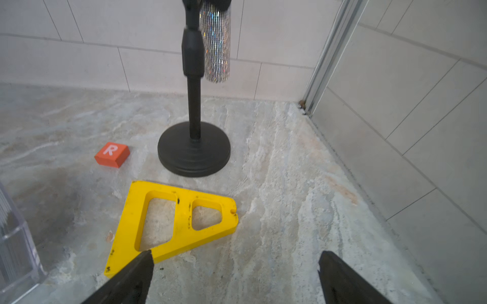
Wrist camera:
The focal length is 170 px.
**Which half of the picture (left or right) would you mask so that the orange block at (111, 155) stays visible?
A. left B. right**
B. right

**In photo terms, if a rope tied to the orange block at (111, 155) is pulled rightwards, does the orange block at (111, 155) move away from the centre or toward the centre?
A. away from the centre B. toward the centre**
B. toward the centre

